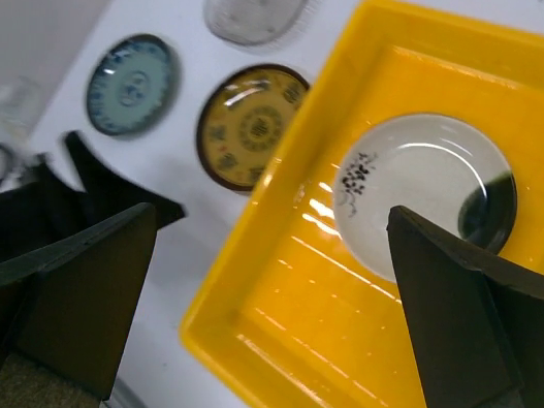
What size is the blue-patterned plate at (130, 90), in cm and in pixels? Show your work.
Real size ≈ 14.7 cm
Opposite edges: (102, 131), (162, 41)
Size in pixels = √((162 - 102)² + (131 - 41)²) = 108 px
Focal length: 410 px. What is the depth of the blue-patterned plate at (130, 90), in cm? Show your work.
Distance = focal length × real size / size in pixels = 410 × 14.7 / 108 = 55.8 cm
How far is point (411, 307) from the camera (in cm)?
12.2
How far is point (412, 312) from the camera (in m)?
0.121
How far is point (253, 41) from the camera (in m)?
0.496
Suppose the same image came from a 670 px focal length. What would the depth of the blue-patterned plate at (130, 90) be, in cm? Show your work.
Distance = focal length × real size / size in pixels = 670 × 14.7 / 108 = 91.2 cm
